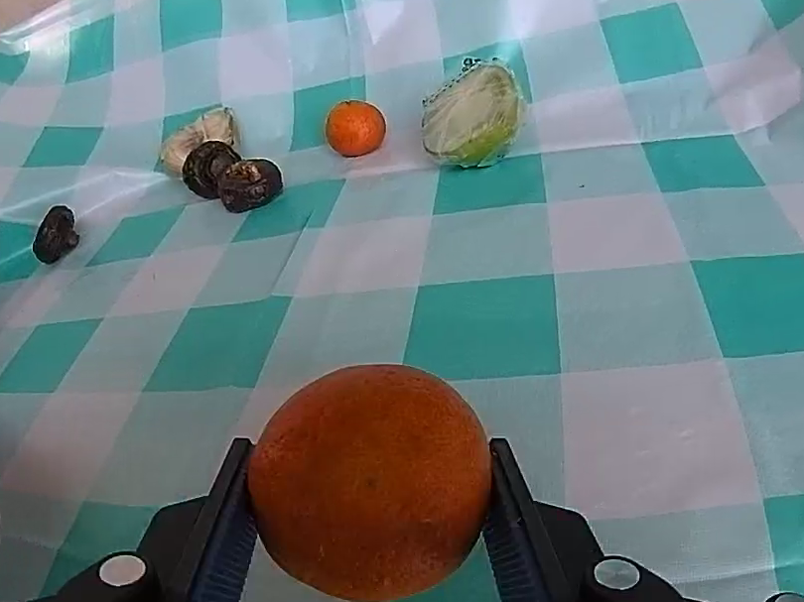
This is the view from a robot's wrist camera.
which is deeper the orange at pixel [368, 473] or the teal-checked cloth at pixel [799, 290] The teal-checked cloth is deeper.
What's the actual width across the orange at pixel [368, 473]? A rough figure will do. The orange at pixel [368, 473]: about 4 centimetres.
